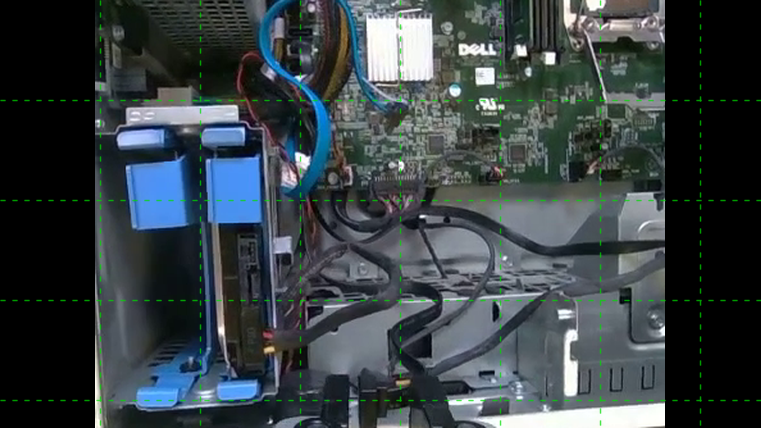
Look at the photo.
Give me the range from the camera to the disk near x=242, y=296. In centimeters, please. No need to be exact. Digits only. 21
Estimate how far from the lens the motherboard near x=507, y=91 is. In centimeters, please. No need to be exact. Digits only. 36
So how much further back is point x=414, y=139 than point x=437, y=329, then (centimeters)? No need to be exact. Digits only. 8
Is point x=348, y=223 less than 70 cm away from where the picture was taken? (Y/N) Y
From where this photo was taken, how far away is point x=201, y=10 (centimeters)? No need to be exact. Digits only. 23
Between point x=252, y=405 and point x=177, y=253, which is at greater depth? point x=177, y=253
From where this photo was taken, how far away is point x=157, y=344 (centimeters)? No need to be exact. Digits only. 27
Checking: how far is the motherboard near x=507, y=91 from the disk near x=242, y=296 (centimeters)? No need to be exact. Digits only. 24
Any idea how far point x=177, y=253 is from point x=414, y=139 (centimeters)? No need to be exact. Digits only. 17
